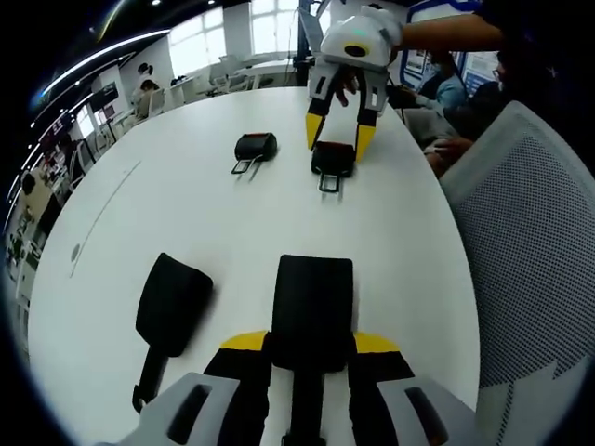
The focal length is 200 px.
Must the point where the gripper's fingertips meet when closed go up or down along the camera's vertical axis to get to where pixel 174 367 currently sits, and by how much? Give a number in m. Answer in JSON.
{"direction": "down", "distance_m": 0.051}

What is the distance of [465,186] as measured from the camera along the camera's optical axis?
0.194 meters

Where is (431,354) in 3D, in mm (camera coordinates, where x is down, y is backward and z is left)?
(95, -116, -103)

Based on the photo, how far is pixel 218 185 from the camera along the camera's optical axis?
22.7 cm

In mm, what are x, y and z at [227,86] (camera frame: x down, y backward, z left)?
(-1914, -1787, 986)

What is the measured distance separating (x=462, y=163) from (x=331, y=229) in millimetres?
211

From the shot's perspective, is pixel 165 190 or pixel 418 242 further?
pixel 165 190

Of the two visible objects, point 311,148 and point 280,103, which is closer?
point 311,148

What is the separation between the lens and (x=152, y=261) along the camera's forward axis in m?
0.168

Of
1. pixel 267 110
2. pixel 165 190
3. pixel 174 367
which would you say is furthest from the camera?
pixel 267 110

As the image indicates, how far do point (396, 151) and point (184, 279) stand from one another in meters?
0.320

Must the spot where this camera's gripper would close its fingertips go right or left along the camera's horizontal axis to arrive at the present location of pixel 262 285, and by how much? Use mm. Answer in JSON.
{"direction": "left", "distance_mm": 39}

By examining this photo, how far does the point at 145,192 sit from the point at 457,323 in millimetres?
440

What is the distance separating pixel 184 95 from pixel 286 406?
14.259 feet

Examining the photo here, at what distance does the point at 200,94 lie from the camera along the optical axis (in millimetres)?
2590

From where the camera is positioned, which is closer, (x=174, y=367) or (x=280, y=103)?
(x=174, y=367)

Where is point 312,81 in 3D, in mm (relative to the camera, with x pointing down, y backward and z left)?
(-200, -191, -9)

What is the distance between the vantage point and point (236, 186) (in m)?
0.224

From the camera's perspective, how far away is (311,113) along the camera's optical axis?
8.29 inches

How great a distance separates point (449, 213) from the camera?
0.195m

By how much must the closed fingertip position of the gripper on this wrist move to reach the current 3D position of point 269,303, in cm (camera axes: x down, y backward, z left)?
(-0.7, -3.2, 3.2)

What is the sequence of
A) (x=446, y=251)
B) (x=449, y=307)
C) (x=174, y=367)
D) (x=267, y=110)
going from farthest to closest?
(x=267, y=110)
(x=446, y=251)
(x=449, y=307)
(x=174, y=367)

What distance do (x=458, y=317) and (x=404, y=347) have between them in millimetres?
65

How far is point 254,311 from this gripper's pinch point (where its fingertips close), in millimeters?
52

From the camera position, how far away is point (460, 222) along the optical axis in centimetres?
20.2

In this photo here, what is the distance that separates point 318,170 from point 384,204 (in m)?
0.086

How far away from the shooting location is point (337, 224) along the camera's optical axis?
0.188 metres
